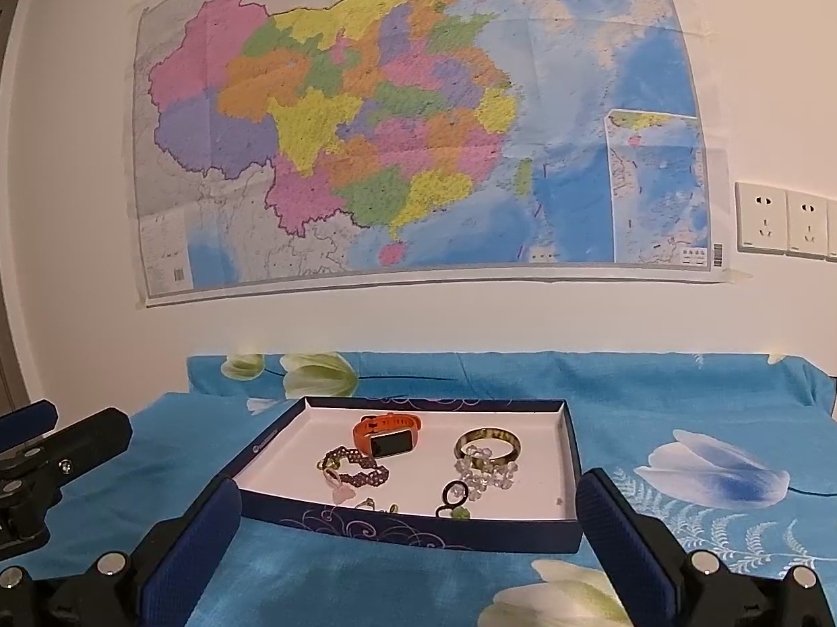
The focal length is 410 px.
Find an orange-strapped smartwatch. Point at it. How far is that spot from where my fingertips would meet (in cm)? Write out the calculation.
Where the fingertips would meet: at (409, 475), depth ≈ 12.9 cm
Orange-strapped smartwatch: at (394, 432), depth ≈ 38.9 cm
Ahead = object depth - fingertip depth = 38.9 - 12.9 = 26.0 cm
Right of the fingertips ≈ -1.2 cm
Down from the fingertips ≈ 3.1 cm
Straight-line distance = √(ahead² + right² + down²) = √(26.0² + (-1.2)² + 3.1²) = 26.2 cm
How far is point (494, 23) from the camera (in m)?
0.37
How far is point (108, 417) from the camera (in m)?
0.13
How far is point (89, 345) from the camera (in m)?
0.78
